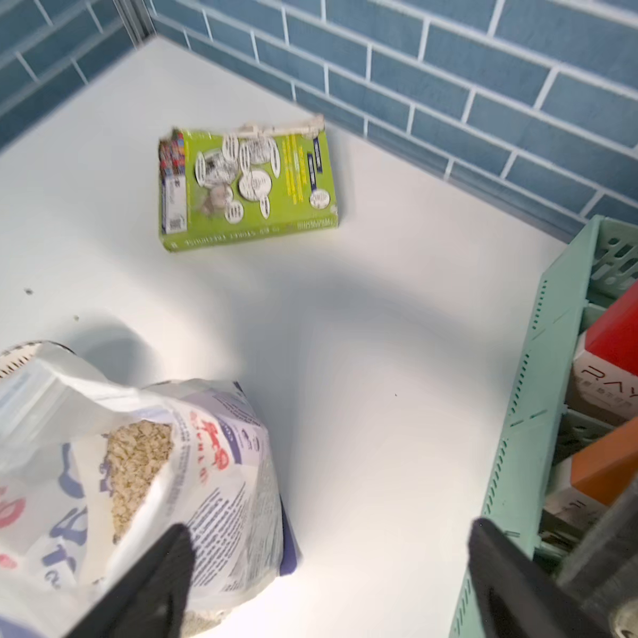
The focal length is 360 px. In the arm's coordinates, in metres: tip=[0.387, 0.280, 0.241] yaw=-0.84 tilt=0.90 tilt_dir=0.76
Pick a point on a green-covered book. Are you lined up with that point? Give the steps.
Green-covered book: at (248, 187)
Going straight down, the gripper lands at: (330, 518)
Offset right in the picture ≈ -0.091 m
Offset up in the picture ≈ 0.303 m
Picture right, in the arm's axes = (cos(yaw), sin(yaw)) = (cos(-0.84), sin(-0.84)) = (0.667, -0.745)
Picture up, in the arm's axes = (-sin(yaw), cos(yaw)) = (0.745, 0.667)
Move = offset right × picture right + offset up × picture up = -0.091 × (0.667, -0.745) + 0.303 × (0.745, 0.667) = (0.165, 0.270) m
Goal = tip + move = (0.387, 0.280) + (0.165, 0.270) = (0.552, 0.550) m
Distance to move = √(0.165² + 0.270²) = 0.316 m
Lined up (within 0.02 m)? 0.316 ≥ 0.02, so no
